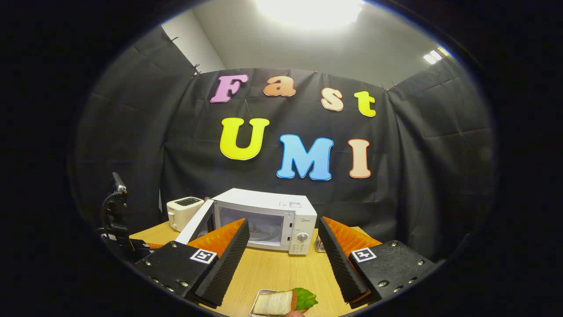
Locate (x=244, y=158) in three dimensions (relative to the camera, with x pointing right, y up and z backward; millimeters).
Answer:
(-236, 21, -839)

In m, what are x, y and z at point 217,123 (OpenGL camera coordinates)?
(-0.447, 0.293, -0.859)

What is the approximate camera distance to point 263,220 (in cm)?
54.1

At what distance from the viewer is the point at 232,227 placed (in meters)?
0.126

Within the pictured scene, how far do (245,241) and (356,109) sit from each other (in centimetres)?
114.5

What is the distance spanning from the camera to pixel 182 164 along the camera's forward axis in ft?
2.671

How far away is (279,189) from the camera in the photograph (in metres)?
0.836

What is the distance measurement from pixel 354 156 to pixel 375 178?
0.248 m

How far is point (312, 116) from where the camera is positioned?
898mm

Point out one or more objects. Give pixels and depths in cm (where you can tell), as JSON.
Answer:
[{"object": "microwave", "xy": [268, 220], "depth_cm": 53.9}, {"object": "sandwich", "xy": [282, 302]}]

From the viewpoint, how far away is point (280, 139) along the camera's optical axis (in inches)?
34.13

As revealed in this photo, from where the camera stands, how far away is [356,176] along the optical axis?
860 mm

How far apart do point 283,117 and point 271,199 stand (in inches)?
23.22

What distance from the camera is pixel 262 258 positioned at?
425mm

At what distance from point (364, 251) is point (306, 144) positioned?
835mm
